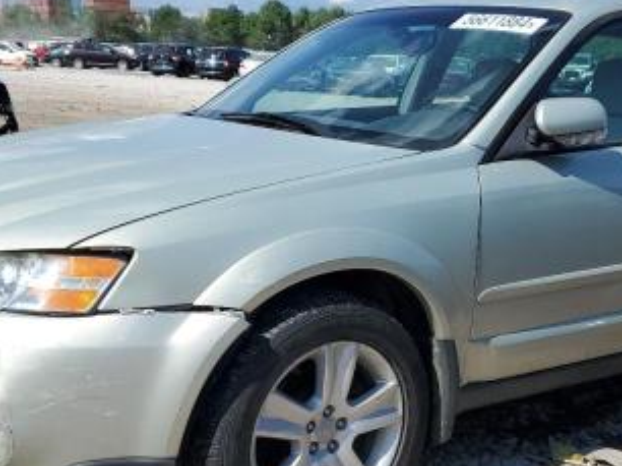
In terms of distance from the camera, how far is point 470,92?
3.89 m

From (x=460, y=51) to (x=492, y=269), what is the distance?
2.99 feet

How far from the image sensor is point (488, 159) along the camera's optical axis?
144 inches

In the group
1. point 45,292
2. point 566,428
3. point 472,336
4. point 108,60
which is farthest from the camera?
point 108,60

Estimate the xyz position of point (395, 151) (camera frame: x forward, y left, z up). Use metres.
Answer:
(3.62, -0.27, 0.26)

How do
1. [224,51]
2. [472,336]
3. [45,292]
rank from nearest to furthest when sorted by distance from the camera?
1. [45,292]
2. [472,336]
3. [224,51]

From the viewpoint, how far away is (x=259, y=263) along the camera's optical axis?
3.12 m

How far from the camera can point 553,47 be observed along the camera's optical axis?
3.92m

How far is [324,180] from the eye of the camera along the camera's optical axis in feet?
11.1

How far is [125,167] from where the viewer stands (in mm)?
3525

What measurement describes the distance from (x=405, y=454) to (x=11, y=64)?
54.8 meters

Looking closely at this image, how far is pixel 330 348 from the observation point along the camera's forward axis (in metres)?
3.28

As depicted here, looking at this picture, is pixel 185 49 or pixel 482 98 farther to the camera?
pixel 185 49

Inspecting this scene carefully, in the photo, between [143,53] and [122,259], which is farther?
[143,53]

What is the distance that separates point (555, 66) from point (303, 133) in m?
0.89

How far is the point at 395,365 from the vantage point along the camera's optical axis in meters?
3.41

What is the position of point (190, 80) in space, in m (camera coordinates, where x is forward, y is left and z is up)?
(46.46, 4.86, 6.13)

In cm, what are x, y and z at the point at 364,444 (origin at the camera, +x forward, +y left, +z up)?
(350, -17, -66)

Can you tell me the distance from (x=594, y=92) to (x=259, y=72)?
151 centimetres

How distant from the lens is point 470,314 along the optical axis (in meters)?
3.59

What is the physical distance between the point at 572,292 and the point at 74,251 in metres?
1.76

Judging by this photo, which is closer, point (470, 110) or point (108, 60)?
point (470, 110)

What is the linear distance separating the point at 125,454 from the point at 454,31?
2.08m
